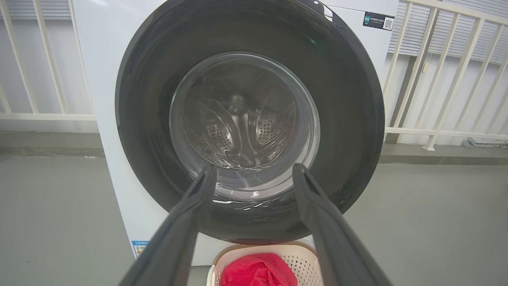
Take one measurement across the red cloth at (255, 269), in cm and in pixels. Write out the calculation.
Real size ≈ 16.2 cm
Endpoints: (224, 269), (290, 269)
Size in pixels = 290 - 224 = 66 px
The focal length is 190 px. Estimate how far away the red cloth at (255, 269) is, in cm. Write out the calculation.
Depth = focal length · real size / size in pixels = 190 · 16.2 / 66 = 46.6 cm
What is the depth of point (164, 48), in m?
0.315
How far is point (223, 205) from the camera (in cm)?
44.0
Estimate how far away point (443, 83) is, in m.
1.332
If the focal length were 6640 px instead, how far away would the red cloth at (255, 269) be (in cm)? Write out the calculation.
Depth = focal length · real size / size in pixels = 6640 · 16.2 / 66 = 1629.8 cm
